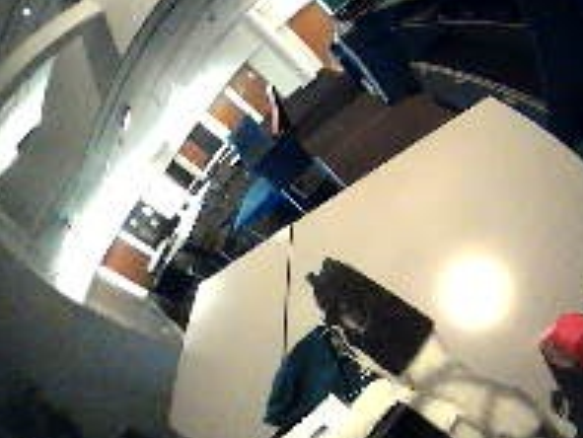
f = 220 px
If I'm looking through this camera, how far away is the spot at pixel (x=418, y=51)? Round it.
Depth: 1.62m.

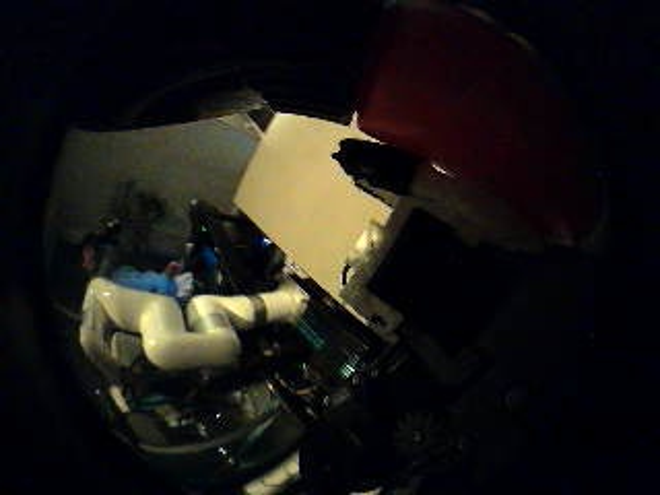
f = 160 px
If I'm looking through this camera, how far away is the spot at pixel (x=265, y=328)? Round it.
Depth: 0.51m.

